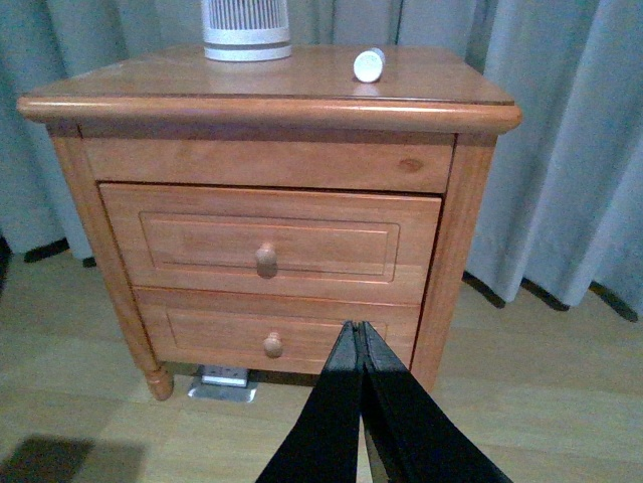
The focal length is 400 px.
Work out how far the surface at (404, 434) is from the camera's viewpoint.

6.4 centimeters

Work out how far the nightstand at (432, 166) is from the camera's viewpoint.

38.9 centimeters

Work out how far the surface at (292, 468) is from the camera's viewpoint.

5.8 centimeters

Work out how far the surface at (151, 344) is from the camera's viewpoint.

59.2 centimeters

